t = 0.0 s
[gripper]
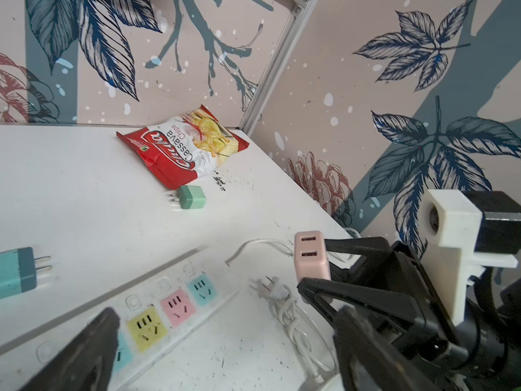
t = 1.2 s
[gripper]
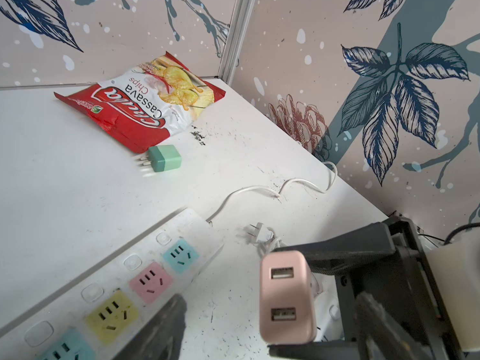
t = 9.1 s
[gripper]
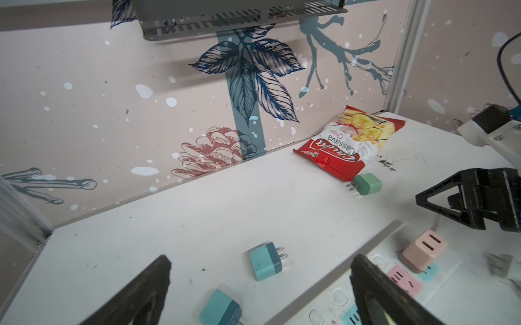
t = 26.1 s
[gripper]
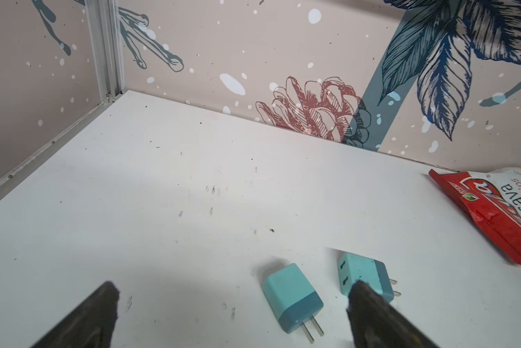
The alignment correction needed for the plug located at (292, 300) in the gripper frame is 59 mm to the right and 124 mm down.
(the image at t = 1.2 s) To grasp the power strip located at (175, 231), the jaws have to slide left.
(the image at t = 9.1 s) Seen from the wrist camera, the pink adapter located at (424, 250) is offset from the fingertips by 217 mm to the right.
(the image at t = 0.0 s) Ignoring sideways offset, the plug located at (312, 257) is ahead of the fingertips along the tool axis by 93 mm.
